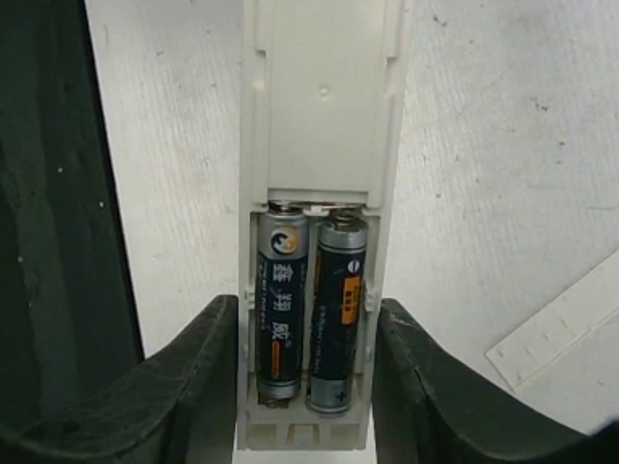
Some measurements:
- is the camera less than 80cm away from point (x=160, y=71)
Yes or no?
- yes
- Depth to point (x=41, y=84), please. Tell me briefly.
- Close to 40.2cm.
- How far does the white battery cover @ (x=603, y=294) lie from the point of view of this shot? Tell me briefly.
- The depth is 37.1cm.
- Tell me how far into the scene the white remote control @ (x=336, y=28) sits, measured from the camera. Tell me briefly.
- About 10.7cm from the camera.
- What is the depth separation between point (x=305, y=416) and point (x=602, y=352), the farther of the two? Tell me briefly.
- 23.5cm behind.
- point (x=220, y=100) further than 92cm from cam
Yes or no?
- no
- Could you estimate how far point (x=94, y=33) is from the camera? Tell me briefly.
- The camera is 40.2cm from point (x=94, y=33).
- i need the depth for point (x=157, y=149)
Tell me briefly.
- About 39.6cm from the camera.
